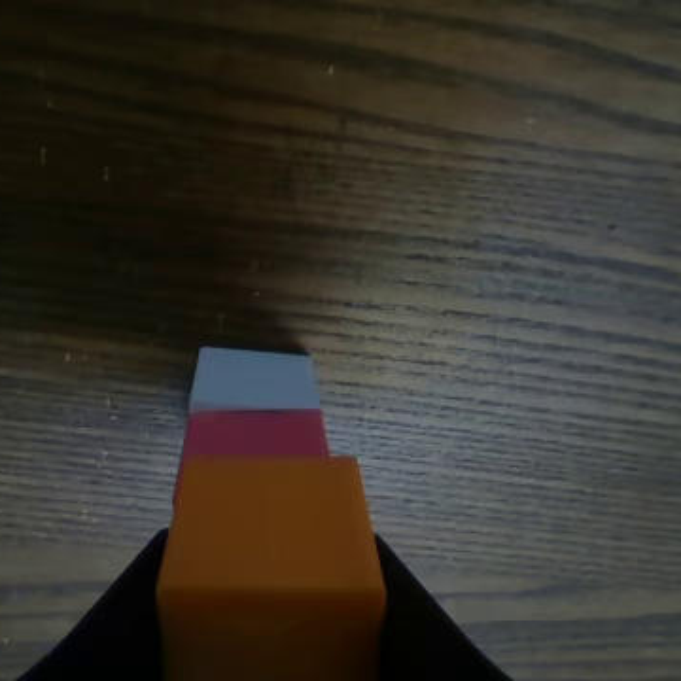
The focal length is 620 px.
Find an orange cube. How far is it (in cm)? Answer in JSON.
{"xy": [271, 596], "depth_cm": 7.3}
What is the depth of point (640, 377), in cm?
14.4
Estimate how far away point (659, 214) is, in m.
0.130
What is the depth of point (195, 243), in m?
0.131
